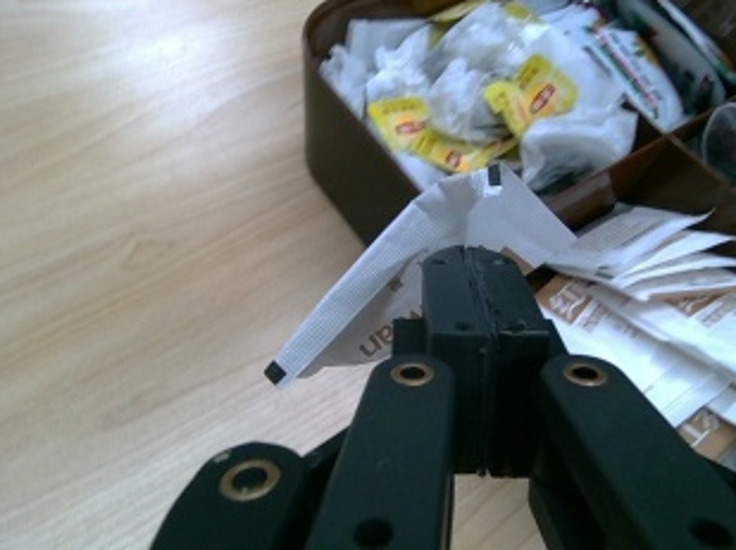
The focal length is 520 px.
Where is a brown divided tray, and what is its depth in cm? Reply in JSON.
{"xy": [660, 177], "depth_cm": 23.4}
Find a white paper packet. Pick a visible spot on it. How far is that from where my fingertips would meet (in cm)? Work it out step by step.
Where the fingertips would meet: pixel (468, 293), depth ≈ 11.2 cm
White paper packet: pixel (675, 379), depth ≈ 18.1 cm
Forward = object depth - fingertip depth = 18.1 - 11.2 = 6.9 cm
Right of the fingertips ≈ 8.0 cm
Down from the fingertips ≈ 3.4 cm
Distance = √(forward² + right² + down²) = √(6.9² + 8.0² + 3.4²) = 11.1 cm
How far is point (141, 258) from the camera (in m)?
0.21
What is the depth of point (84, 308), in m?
0.19
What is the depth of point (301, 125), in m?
0.26
